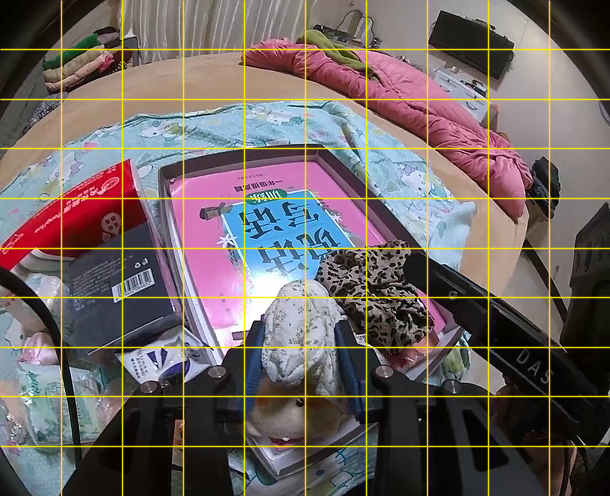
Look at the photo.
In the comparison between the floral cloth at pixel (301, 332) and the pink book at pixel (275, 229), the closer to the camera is the floral cloth.
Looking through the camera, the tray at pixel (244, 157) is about 0.268 m away.
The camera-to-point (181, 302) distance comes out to 0.140 m.
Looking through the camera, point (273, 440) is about 0.123 m away.
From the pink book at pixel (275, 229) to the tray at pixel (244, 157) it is 0.117 m.
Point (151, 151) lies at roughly 0.283 m from the camera.
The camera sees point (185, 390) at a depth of 0.068 m.
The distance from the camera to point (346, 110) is 0.466 m.
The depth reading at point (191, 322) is 0.138 m.
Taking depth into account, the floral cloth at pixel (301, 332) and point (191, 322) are 0.079 m apart.
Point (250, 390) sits 0.077 m from the camera.
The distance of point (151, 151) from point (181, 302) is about 0.299 m.
